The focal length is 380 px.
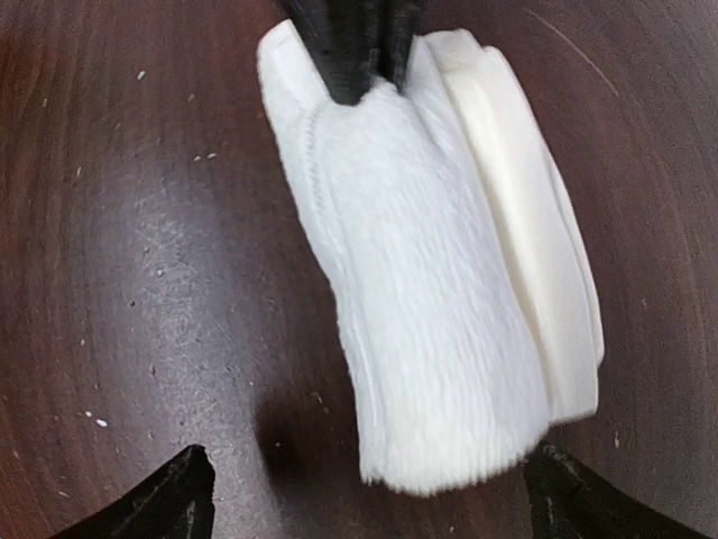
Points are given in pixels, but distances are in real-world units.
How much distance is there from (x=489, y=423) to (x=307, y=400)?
0.225 feet

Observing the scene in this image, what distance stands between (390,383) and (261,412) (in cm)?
6.6

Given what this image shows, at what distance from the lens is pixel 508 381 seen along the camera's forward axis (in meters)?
0.067

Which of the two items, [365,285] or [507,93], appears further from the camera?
[507,93]

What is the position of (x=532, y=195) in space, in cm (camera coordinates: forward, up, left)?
(10.5, 2.1, -5.0)

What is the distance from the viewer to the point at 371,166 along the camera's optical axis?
7.8 cm

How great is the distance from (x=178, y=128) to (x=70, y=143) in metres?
0.059

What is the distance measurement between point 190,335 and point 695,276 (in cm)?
19.9

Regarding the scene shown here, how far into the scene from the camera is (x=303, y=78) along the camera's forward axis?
9.7 centimetres

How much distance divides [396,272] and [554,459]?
0.208 feet

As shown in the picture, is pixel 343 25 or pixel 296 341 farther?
pixel 296 341

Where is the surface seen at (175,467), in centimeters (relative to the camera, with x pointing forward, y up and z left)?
(7.7, -4.9, 4.6)

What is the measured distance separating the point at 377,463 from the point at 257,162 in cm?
10.0

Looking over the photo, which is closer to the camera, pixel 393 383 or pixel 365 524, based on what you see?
pixel 393 383

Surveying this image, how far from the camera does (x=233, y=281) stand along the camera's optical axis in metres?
0.120

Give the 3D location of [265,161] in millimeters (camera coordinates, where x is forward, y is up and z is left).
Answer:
(124, 36, 34)

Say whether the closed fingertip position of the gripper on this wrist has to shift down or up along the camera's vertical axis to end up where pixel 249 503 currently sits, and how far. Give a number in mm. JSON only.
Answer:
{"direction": "down", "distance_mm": 28}

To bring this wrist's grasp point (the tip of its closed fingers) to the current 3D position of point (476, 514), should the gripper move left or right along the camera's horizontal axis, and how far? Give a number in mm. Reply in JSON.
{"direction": "right", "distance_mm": 38}

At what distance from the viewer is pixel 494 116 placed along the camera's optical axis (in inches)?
4.22

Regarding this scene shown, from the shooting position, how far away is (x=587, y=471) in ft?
0.226

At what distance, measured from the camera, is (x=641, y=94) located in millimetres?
127

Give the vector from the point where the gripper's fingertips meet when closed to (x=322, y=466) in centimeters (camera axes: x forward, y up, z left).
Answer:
(2.1, -1.1, 1.5)

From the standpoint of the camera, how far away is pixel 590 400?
10.9cm

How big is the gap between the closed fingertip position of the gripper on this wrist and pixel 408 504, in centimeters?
3.5

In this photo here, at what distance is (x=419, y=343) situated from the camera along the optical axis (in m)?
0.067
